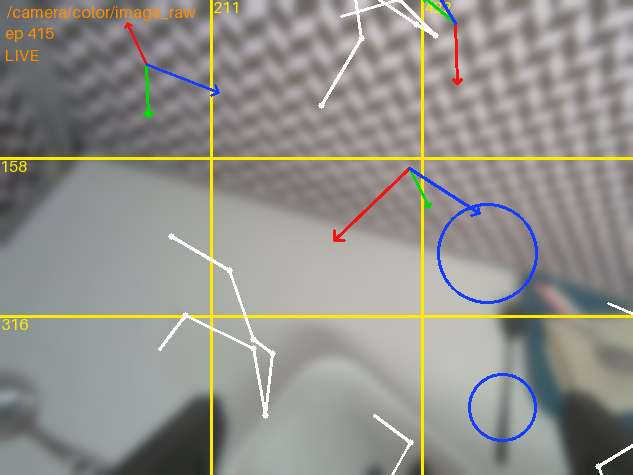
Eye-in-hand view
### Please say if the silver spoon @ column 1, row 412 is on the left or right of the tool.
left

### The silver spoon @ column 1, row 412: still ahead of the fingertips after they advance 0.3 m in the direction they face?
no

